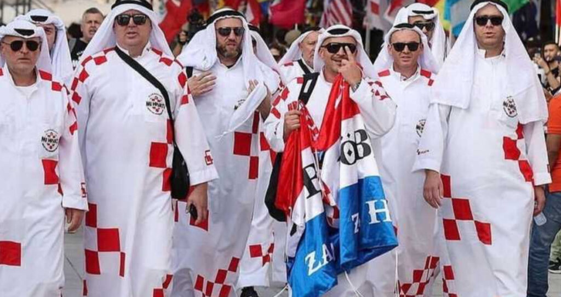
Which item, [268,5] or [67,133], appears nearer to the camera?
[67,133]

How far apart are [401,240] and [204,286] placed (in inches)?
54.0

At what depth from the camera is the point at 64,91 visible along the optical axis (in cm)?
1450

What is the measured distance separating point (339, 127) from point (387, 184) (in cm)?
257

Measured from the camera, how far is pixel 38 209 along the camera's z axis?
555 inches

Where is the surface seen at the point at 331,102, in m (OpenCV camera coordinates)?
(0.28, -0.25, 14.52)

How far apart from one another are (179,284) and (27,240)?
3.64 metres

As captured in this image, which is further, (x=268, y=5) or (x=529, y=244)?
(x=268, y=5)

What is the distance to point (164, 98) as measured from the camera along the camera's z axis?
50.2ft

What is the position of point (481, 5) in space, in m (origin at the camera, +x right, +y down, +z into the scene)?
(1.23, -0.88, 16.08)

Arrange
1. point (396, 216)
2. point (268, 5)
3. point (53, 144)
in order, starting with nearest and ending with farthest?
1. point (53, 144)
2. point (396, 216)
3. point (268, 5)

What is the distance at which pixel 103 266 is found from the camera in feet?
50.1

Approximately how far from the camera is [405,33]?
17219mm

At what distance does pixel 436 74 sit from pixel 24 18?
311 centimetres

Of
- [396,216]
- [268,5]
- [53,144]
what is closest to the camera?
[53,144]

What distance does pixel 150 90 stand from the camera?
49.9 ft

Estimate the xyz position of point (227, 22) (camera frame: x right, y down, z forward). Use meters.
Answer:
(-0.36, -0.84, 17.58)

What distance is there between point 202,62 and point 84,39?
6702 millimetres

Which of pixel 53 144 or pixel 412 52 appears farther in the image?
pixel 412 52

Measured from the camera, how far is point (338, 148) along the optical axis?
14430mm

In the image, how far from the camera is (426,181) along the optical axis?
52.6ft

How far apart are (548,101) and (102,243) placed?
18.5 ft

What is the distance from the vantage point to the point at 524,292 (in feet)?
51.4
